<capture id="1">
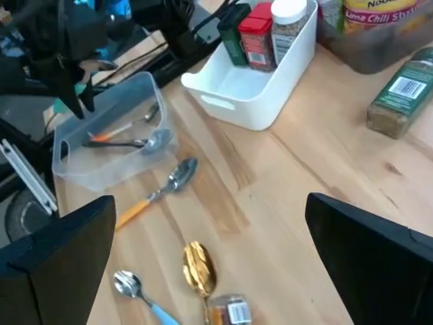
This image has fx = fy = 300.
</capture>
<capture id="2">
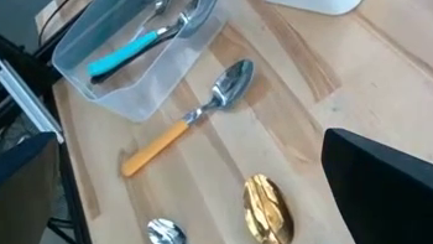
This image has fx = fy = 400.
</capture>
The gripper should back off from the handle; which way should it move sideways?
Right
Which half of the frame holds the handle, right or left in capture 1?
Left
